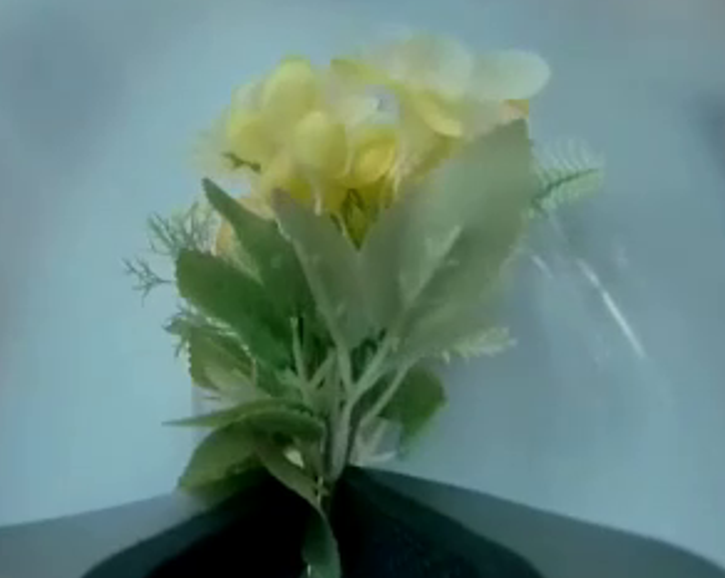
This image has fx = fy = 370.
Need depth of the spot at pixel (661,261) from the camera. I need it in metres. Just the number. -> 0.217
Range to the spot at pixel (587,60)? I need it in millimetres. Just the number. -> 270
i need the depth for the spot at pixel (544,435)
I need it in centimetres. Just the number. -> 19.5
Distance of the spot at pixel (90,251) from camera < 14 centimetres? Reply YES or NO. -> NO
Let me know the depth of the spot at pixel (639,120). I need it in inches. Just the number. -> 9.6
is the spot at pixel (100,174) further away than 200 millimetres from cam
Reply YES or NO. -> YES
